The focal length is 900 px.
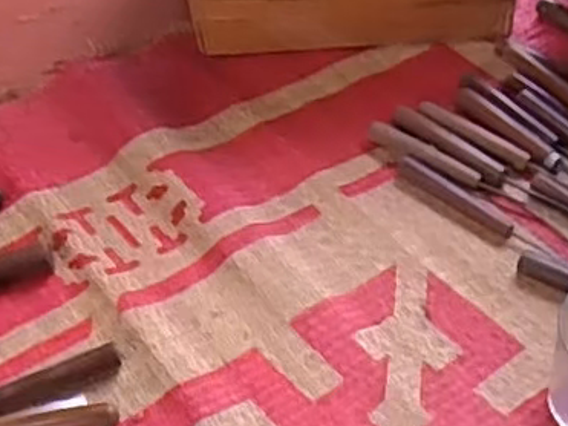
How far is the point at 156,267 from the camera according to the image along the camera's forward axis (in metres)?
0.765

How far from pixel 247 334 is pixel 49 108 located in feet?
1.038

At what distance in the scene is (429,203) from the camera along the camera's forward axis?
78.3 cm

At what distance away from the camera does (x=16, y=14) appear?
1004 mm

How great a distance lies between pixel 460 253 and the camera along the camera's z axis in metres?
0.747

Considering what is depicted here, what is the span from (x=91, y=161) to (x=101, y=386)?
0.232 metres

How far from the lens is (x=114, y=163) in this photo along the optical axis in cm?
83.7

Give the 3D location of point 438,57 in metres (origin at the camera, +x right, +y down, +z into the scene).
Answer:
(0.156, -0.153, 0.882)

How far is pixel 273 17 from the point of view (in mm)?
880

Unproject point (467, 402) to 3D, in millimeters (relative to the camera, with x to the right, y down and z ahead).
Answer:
(140, 142, 661)

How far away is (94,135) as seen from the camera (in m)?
0.858

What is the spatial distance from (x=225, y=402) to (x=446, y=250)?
0.222 m

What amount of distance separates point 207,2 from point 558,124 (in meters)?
0.346

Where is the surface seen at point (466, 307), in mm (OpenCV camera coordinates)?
(150, 76, 715)

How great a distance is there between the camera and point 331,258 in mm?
754

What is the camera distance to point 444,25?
2.940 ft

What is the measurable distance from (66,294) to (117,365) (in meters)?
0.088
